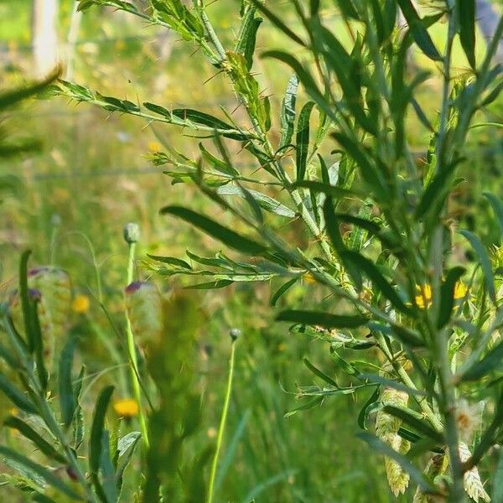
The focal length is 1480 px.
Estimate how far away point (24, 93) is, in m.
0.225
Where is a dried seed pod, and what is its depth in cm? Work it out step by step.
Location: (393, 439)
Endpoints: (389, 387), (396, 495)
Apparent size = √((396 - 389)² + (495 - 387)²) = 108 px
Real size ≈ 2.5 cm
Distance from the camera = focal length × real size / apparent size = 1480 × 2.5 / 108 = 34.3 cm
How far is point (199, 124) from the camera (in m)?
0.334
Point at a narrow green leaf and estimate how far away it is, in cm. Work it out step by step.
Location: (215, 230)
Endpoints: (166, 206), (263, 251)
Apparent size = √((263 - 166)² + (251 - 206)²) = 107 px
Real size ≈ 1.8 cm
Distance from the camera = focal length × real size / apparent size = 1480 × 1.8 / 107 = 24.9 cm
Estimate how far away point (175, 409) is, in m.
0.225
